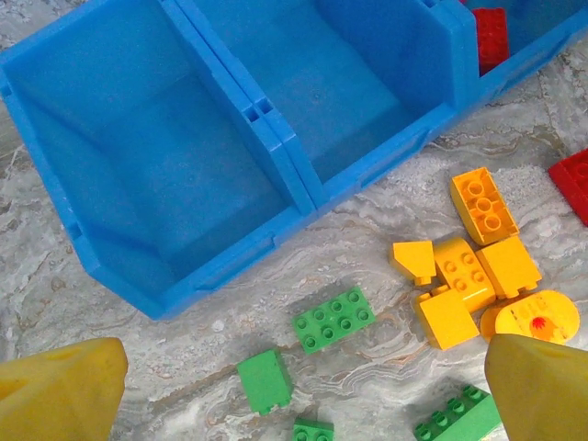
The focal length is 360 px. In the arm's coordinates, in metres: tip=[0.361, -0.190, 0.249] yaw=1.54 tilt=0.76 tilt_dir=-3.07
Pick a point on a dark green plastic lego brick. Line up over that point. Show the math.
Dark green plastic lego brick: pixel (335, 319)
Spot straight below the gripper: (328, 343)
Offset right in the picture ~ 0.007 m
Offset up in the picture ~ 0.019 m
Picture right, in the arm's axes = (cos(yaw), sin(yaw)) = (cos(1.54), sin(1.54)) = (0.031, 1.000)
Picture up, in the arm's axes = (-sin(yaw), cos(yaw)) = (-1.000, 0.031)
Move = offset right * picture right + offset up * picture up = 0.007 * (0.031, 1.000) + 0.019 * (-1.000, 0.031) = (-0.019, 0.008) m
Goal = tip + move = (0.361, -0.190) + (-0.019, 0.008) = (0.342, -0.182) m
Length of the move = sqrt((-0.019)**2 + 0.008**2) = 0.021 m
Already lined up (within 0.02 m)? 0.021 >= 0.02, so no
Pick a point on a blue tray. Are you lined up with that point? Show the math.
Blue tray: pixel (193, 129)
Spot straight below the gripper: (328, 343)
Offset right in the picture ~ -0.133 m
Offset up in the picture ~ 0.209 m
Picture right, in the arm's axes = (cos(yaw), sin(yaw)) = (cos(1.54), sin(1.54)) = (0.031, 1.000)
Picture up, in the arm's axes = (-sin(yaw), cos(yaw)) = (-1.000, 0.031)
Move = offset right * picture right + offset up * picture up = -0.133 * (0.031, 1.000) + 0.209 * (-1.000, 0.031) = (-0.213, -0.127) m
Goal = tip + move = (0.361, -0.190) + (-0.213, -0.127) = (0.148, -0.317) m
Length of the move = sqrt((-0.213)**2 + (-0.127)**2) = 0.248 m
Lined up (within 0.02 m)? 0.248 >= 0.02, so no
